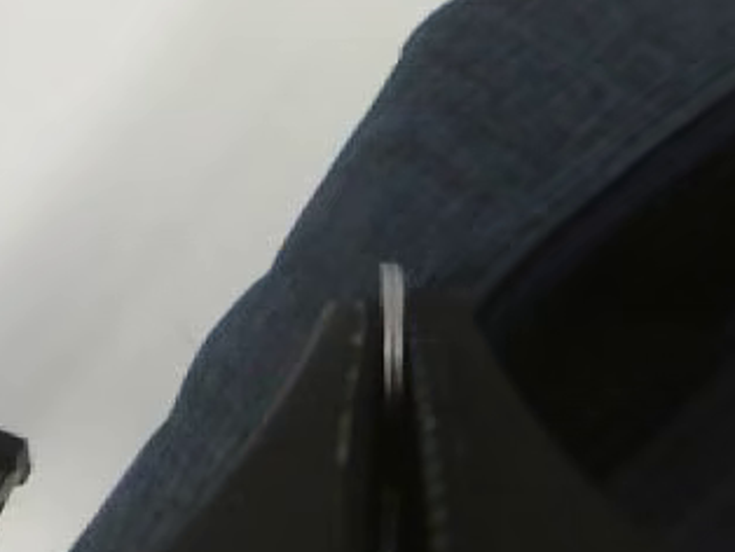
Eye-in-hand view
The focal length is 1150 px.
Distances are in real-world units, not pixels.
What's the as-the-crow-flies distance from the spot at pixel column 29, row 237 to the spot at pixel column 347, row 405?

Approximately 0.499 m.

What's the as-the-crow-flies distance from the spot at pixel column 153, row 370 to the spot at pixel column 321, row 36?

Approximately 0.161 m.

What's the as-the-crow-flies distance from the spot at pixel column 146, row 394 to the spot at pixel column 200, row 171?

Approximately 0.101 m.

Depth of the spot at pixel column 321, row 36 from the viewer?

That's 0.504 m.

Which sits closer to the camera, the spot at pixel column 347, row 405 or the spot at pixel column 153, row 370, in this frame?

The spot at pixel column 347, row 405 is closer to the camera.

